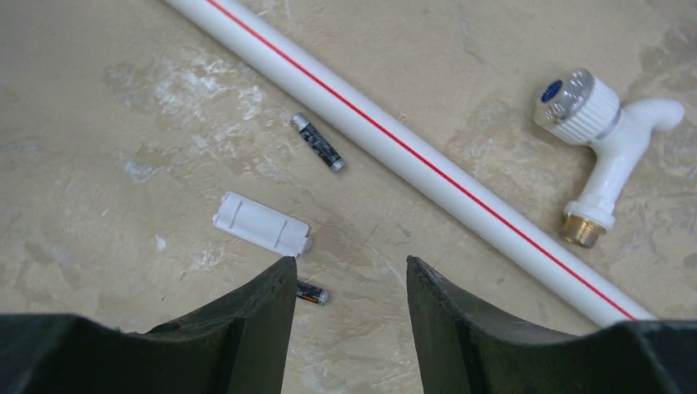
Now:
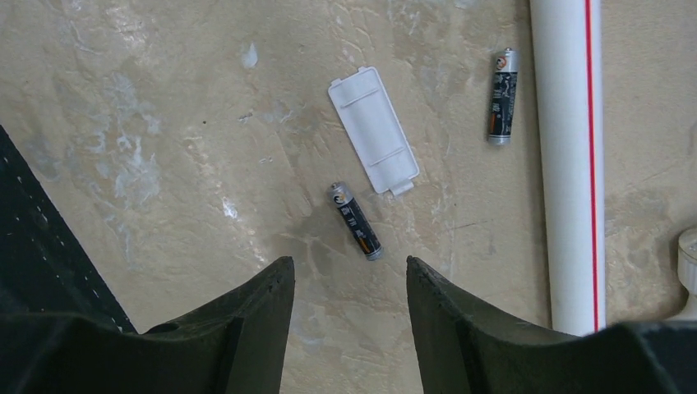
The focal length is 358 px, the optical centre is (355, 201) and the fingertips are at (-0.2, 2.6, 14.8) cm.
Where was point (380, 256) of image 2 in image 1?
[330, 296]
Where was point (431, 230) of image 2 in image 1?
[352, 253]
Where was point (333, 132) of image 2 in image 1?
[237, 245]
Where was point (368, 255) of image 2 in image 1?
[319, 303]
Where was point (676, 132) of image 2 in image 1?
[458, 59]
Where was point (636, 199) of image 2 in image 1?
[476, 118]
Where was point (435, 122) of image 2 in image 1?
[292, 189]
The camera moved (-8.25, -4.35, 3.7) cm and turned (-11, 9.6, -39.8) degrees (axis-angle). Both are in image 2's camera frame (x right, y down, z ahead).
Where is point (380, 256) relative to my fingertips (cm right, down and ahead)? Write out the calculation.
Match in image 1: (330, 296)
Lens distortion: small
Without the rotation = (330, 296) rotated by (11, -9.6, 39.8) degrees = (241, 174)
Parallax in x = 241 − 380 = -139 px
Pixels from centre = 241 − 355 = -114 px
Depth = (focal length × move right − pixels from centre × move ahead) ÷ parallax = (358 × (-8.25) − (-114) × 3.7) ÷ (-139) = (-2953.5 − (-421.8)) ÷ (-139) = -2531.7 ÷ (-139) = 18.2 cm
Right of the camera = (x − centre x) × depth ÷ focal length = (380 − 355) × 18.2 ÷ 358 = 1.3 cm
Down from the camera = (y − centre y) × depth ÷ focal length = (256 − 201) × 18.2 ÷ 358 = 2.8 cm
Offset = (right, down, depth) − fingertips = (1.3, 2.8, 18.2) − (-0.2, 2.6, 14.8) = (1.5, 0.2, 3.4) cm
Between the fingers? no
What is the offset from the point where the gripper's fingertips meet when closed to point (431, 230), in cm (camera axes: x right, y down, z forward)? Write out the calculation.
Match in image 1: (352, 253)
Lens distortion: small
Without the rotation = (352, 253) rotated by (11, -9.6, 39.8) degrees = (286, 155)
Parallax in x = 286 − 431 = -145 px
Pixels from centre = 286 − 355 = -69 px
Depth = (focal length × move right − pixels from centre × move ahead) ÷ parallax = (358 × (-8.25) − (-69) × 3.7) ÷ (-145) = (-2953.5 − (-255.3)) ÷ (-145) = -2698.2 ÷ (-145) = 18.6 cm
Right of the camera = (x − centre x) × depth ÷ focal length = (431 − 355) × 18.6 ÷ 358 = 3.9 cm
Down from the camera = (y − centre y) × depth ÷ focal length = (230 − 201) × 18.6 ÷ 358 = 1.5 cm
Offset = (right, down, depth) − fingertips = (3.9, 1.5, 18.6) − (-0.2, 2.6, 14.8) = (4.1, -1.1, 3.8) cm
Between the fingers? no
